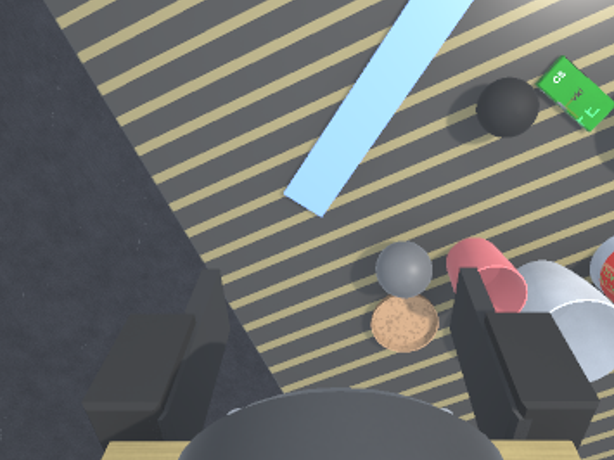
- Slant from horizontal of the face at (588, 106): 0°
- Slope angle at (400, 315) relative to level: 0°
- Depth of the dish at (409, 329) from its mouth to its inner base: 0.008 m
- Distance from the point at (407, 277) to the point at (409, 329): 0.083 m
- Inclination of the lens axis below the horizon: 67°
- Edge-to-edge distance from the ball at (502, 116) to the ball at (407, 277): 0.095 m
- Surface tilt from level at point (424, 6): 0°
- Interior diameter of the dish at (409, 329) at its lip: 0.053 m
